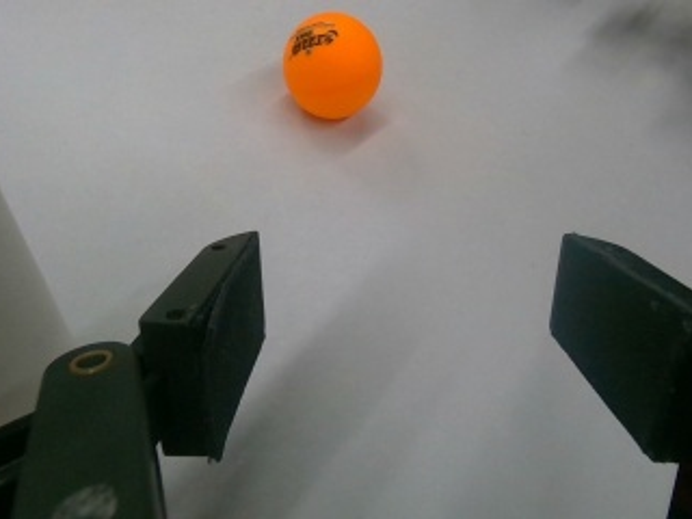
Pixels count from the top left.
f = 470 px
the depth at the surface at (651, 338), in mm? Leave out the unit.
73
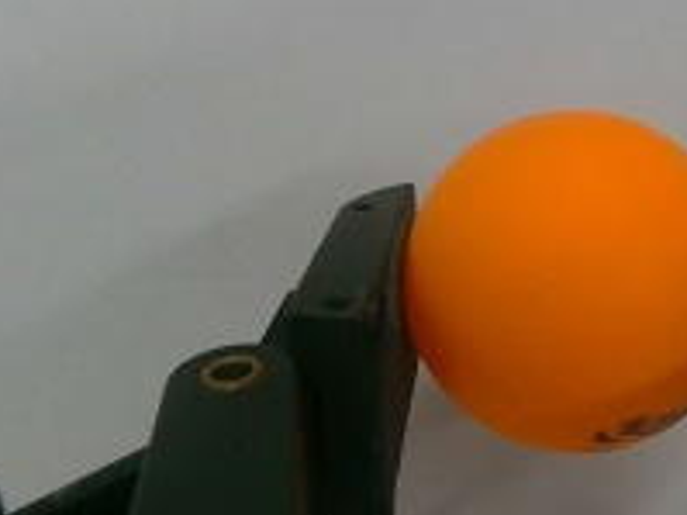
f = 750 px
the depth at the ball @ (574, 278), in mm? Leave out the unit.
75
